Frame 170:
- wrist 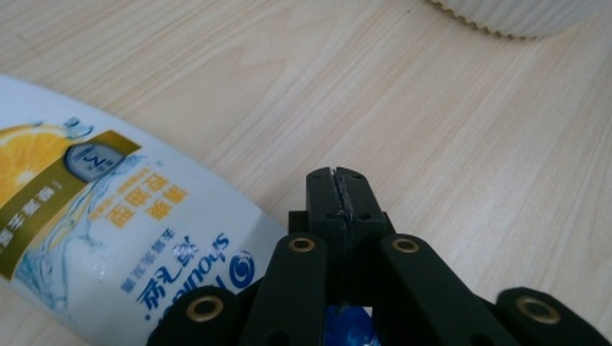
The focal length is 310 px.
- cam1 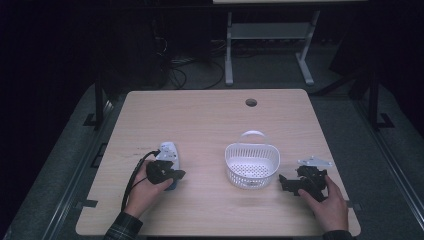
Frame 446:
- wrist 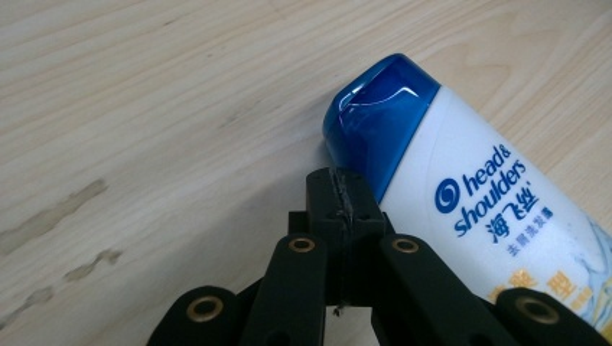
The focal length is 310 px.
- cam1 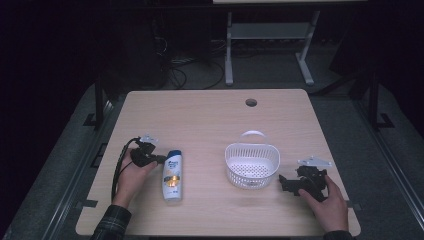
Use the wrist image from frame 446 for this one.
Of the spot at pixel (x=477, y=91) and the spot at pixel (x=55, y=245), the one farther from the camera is the spot at pixel (x=477, y=91).
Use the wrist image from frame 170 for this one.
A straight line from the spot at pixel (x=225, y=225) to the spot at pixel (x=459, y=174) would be 10.8 centimeters long.
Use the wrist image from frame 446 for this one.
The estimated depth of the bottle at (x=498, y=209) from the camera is 10.7 centimeters.
